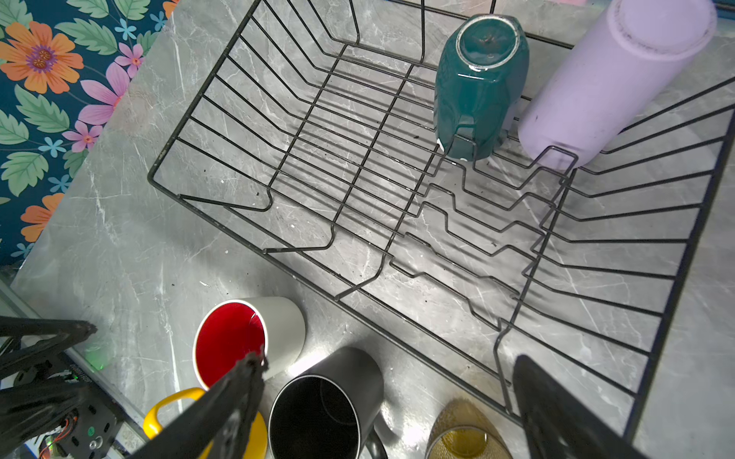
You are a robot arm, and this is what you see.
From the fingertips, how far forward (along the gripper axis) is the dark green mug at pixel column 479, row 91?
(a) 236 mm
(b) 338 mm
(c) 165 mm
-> c
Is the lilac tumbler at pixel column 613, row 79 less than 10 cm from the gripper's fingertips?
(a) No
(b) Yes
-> a
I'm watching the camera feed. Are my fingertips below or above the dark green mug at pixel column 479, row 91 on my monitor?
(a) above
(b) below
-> b
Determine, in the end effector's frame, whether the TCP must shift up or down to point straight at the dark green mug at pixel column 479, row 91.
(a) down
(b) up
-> b
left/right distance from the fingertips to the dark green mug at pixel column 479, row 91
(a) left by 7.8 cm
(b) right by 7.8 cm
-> b
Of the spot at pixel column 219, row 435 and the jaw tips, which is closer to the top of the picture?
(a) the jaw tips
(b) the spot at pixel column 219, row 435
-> a
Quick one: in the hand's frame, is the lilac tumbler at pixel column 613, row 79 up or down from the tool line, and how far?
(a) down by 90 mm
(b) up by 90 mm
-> b
